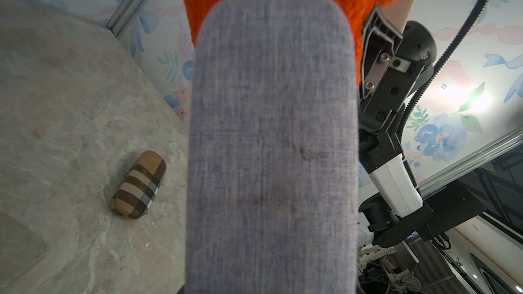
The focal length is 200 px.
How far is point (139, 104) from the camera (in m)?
0.55
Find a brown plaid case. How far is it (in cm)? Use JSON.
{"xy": [135, 193], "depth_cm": 35.8}
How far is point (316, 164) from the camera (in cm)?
5.9
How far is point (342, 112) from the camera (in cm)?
6.0
